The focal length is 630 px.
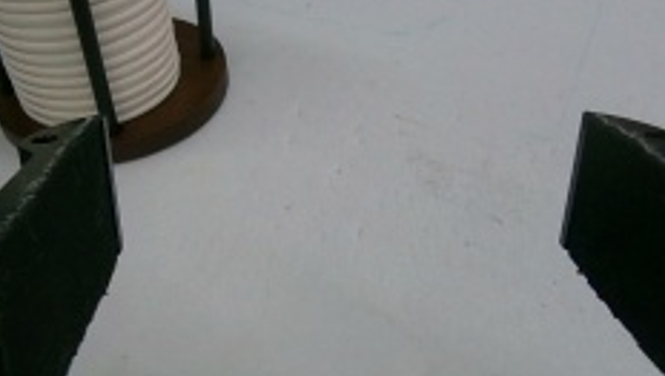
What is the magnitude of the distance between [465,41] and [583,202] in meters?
0.228

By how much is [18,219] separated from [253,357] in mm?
125

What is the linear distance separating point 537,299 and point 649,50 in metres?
0.174

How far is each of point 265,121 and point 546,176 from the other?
11.8cm

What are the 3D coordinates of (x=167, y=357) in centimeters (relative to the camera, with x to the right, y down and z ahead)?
(-5.1, 5.2, 18.9)

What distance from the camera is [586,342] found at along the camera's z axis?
0.632 feet

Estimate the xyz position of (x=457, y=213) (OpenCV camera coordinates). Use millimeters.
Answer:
(45, 9, 233)

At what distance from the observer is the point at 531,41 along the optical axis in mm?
320

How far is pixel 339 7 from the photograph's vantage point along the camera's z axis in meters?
0.348

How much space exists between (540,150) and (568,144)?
1.2 cm

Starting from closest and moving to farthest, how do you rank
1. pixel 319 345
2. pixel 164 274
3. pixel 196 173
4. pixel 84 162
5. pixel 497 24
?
pixel 84 162 → pixel 319 345 → pixel 164 274 → pixel 196 173 → pixel 497 24

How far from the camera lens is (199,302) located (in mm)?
204

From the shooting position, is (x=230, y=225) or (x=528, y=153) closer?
(x=230, y=225)

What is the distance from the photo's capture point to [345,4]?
35.2 centimetres

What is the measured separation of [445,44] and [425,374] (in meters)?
0.187

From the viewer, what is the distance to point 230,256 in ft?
0.716

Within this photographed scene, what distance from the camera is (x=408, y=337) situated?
19.4 cm

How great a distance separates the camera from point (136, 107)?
0.255 meters

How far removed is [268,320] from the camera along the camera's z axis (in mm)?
199

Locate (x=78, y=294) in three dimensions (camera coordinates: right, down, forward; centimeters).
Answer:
(-3.9, 1.6, 9.2)

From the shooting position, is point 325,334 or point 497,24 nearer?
point 325,334

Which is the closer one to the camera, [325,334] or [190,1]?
[325,334]

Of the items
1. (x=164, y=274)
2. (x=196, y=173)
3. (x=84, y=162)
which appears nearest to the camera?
(x=84, y=162)
